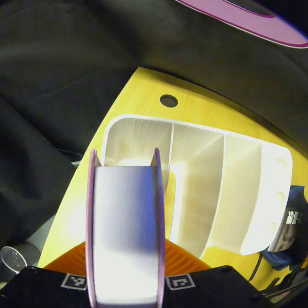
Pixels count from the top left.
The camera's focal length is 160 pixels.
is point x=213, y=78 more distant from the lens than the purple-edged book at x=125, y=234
Yes.
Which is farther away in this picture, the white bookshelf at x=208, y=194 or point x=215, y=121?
point x=215, y=121
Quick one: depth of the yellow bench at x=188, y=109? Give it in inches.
17.3
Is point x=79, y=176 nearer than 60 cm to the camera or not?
Yes.
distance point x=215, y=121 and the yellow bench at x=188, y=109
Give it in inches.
3.6
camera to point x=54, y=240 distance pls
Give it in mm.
241
